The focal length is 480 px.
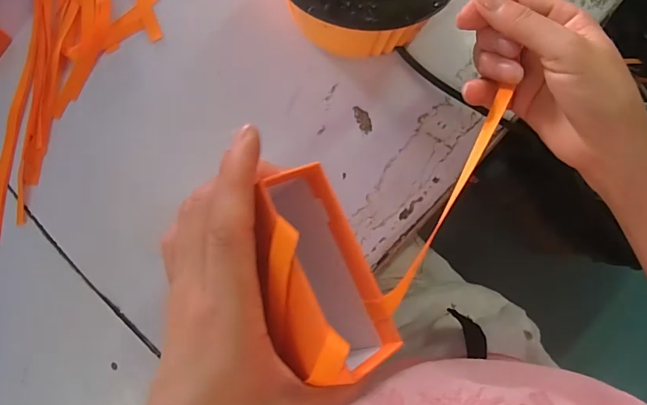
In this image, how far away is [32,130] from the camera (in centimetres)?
31.3

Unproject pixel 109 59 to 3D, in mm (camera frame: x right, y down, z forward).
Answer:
(-159, -110, 323)

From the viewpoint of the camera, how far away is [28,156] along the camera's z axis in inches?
12.27

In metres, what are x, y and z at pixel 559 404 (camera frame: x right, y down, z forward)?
(0.139, 0.115, 0.238)

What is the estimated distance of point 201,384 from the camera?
0.616ft

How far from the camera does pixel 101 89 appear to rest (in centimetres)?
32.1

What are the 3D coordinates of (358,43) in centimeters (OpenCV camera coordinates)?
(2.4, -11.1, 32.0)

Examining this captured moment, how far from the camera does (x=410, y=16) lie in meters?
0.25

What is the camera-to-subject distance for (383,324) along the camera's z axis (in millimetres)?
214

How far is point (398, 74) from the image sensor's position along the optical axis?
32.2 centimetres

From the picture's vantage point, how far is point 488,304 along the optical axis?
0.44m

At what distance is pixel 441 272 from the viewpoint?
23.21 inches
